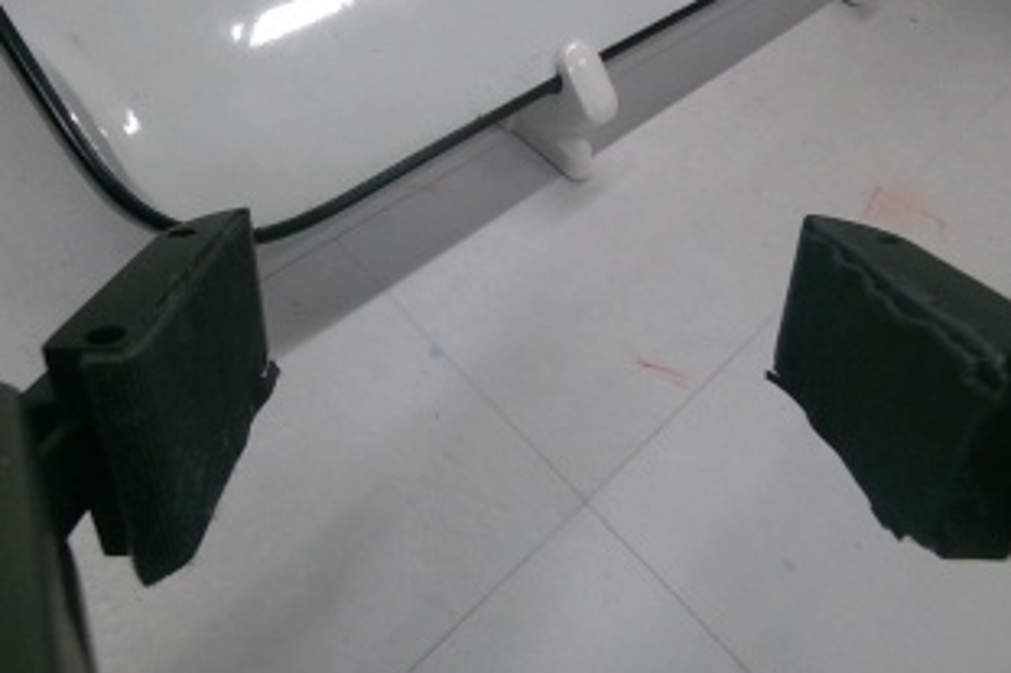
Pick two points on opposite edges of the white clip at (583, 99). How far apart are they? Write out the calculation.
Actual size ≈ 3.1 cm
Edge pixels: (544, 156), (605, 68)
Size in the image = √((605 - 544)² + (156 - 68)²) = 107 px
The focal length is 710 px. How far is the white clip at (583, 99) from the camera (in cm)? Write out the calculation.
Distance from the camera = focal length · actual size / size in the image = 710 · 3.1 / 107 = 20.6 cm
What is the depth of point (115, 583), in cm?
13.4
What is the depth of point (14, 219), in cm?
17.4
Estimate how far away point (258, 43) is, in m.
0.14
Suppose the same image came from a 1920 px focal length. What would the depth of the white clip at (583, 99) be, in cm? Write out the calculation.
Distance from the camera = focal length · actual size / size in the image = 1920 · 3.1 / 107 = 55.6 cm
